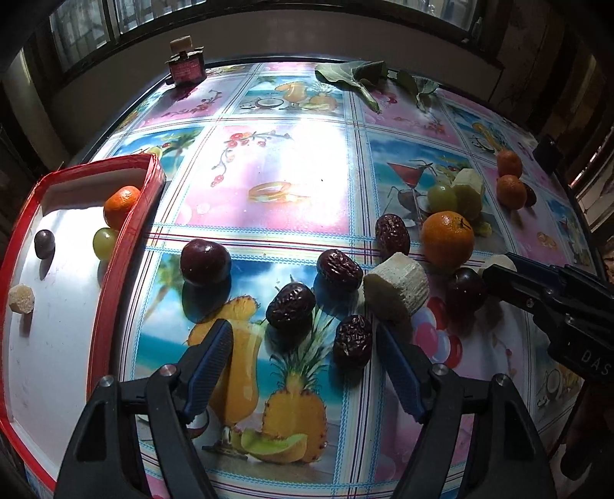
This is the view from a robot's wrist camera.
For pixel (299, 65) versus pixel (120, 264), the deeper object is pixel (299, 65).
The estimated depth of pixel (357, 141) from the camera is 195 millimeters.
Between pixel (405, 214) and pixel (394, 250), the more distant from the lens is pixel (405, 214).
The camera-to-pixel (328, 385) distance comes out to 109 millimeters.
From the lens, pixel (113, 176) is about 152 millimeters away.
